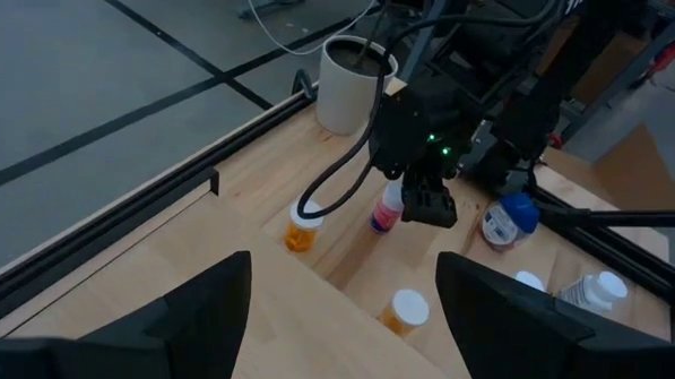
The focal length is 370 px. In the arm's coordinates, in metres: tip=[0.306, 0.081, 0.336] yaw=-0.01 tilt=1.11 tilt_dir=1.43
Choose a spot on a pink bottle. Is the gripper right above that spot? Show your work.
Pink bottle: at (389, 209)
Spot straight below the gripper: below the image
Gap right in the image ≈ 0.166 m
Gap up in the image ≈ 0.295 m
Image right, in the arm's axes = (cos(yaw), sin(yaw)) = (cos(-0.01), sin(-0.01)) = (1.000, -0.010)
Image up, in the arm's axes = (-sin(yaw), cos(yaw)) = (0.010, 1.000)
Move = gap right × image right + gap up × image up = 0.166 × (1.000, -0.010) + 0.295 × (0.010, 1.000) = (0.169, 0.293) m
Goal = tip + move = (0.306, 0.081) + (0.169, 0.293) = (0.475, 0.374) m
Length of the move = √(0.169² + 0.293²) = 0.338 m
Lined up (within 0.02 m)? 0.338 ≥ 0.02, so no
